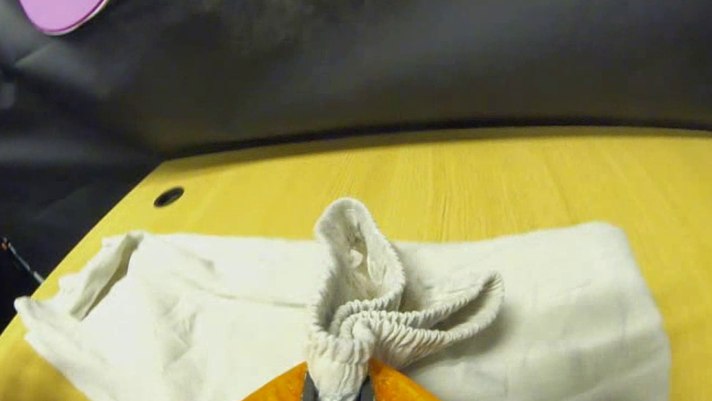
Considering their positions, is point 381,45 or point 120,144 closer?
point 381,45

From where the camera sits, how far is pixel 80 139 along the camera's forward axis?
54.8cm

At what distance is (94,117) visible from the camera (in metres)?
0.499

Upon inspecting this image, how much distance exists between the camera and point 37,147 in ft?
1.687

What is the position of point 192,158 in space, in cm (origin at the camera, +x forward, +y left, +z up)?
(62.9, 31.7, 9.7)

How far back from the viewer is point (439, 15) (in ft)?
1.196

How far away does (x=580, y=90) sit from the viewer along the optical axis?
0.416 m

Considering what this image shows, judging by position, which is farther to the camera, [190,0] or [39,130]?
[39,130]

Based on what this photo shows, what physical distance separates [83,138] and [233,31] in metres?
0.434

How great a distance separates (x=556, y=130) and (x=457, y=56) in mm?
202

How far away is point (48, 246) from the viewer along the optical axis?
0.692m

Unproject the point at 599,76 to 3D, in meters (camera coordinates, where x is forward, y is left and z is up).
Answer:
(0.386, -0.350, 0.203)

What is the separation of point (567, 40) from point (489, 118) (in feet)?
0.591

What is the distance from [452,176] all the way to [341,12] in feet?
0.872

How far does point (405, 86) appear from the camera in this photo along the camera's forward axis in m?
0.452

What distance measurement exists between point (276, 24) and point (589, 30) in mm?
406

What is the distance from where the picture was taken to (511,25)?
1.176ft

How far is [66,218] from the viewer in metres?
0.662

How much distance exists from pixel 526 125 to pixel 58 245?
1.127m

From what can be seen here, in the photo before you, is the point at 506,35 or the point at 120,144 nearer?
the point at 506,35

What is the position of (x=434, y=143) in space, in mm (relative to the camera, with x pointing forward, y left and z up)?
(487, -112, 92)

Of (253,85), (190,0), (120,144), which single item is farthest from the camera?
(120,144)

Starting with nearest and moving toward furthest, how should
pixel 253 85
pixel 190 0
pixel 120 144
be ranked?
pixel 190 0 → pixel 253 85 → pixel 120 144
